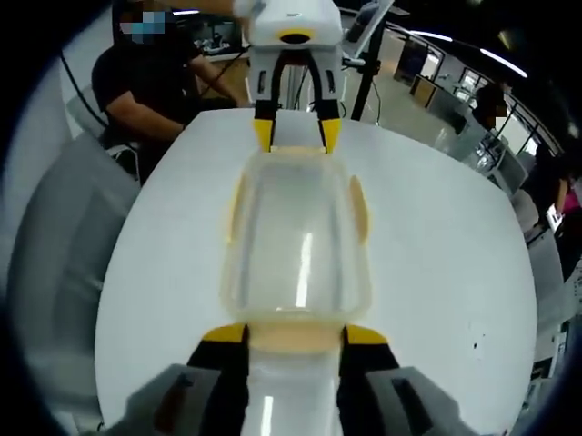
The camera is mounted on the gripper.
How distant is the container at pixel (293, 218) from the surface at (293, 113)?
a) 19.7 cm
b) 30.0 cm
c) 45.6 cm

b

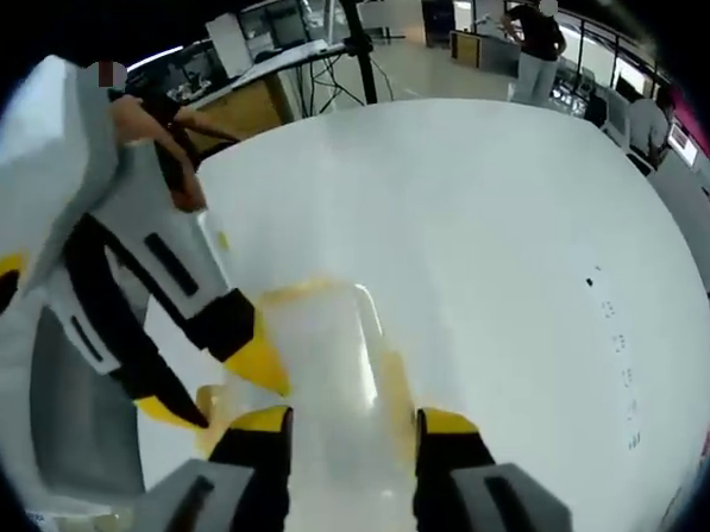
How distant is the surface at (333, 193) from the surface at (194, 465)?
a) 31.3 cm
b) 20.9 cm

a

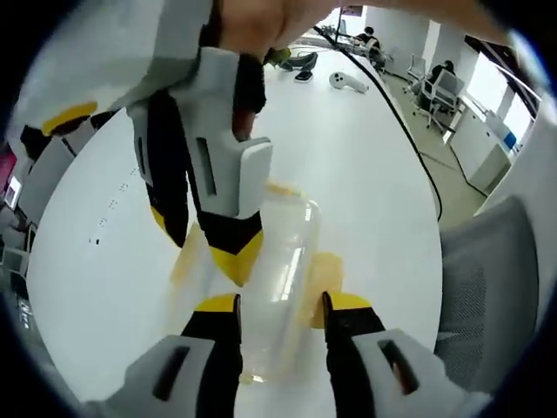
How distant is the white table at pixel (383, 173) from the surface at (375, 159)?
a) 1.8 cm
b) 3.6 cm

b

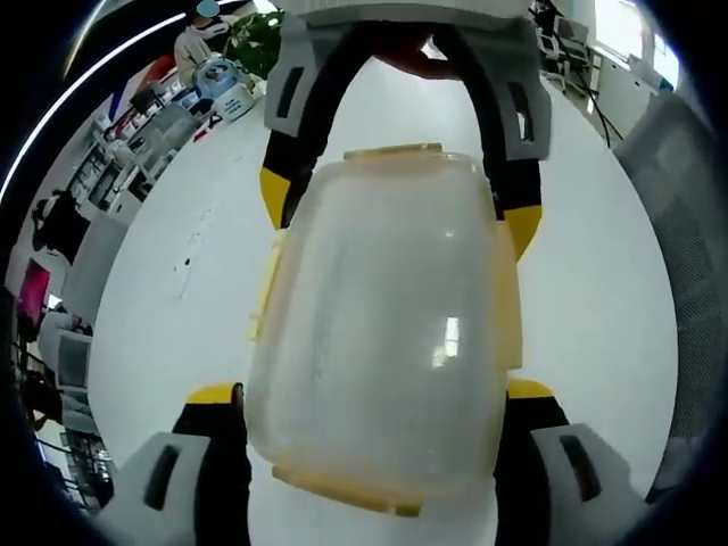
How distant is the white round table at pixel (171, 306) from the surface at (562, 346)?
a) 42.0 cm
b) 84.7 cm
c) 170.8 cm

a

